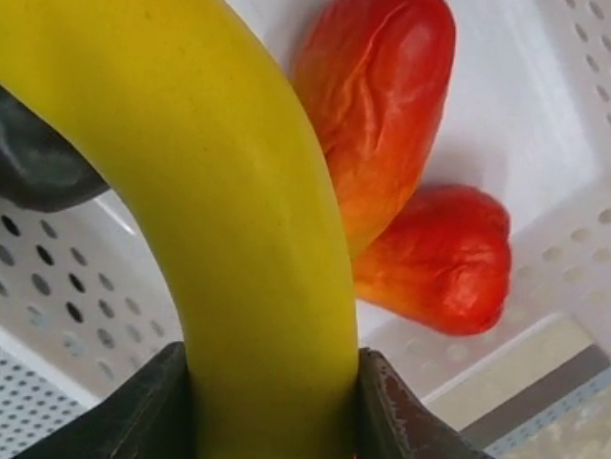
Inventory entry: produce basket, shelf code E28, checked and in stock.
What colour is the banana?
The banana is yellow.
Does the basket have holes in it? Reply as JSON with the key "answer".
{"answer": "yes"}
i need the depth for the spot at (375, 90)
Tell me briefly.
21.4 centimetres or so.
From the camera's point of view, is the surface at (43, 323) more than 42 centimetres away? Return a boolean.
False
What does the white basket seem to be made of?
The white basket seems to be made of plastic.
Camera-to-surface at (187, 317) range? Tell me briefly.
It's 11.8 centimetres away.
What's the as-the-crow-flies distance from the surface at (118, 37) to the surface at (35, 264)? Tell me briefly.
That's roughly 14.0 centimetres.
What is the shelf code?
The shelf code is E28.
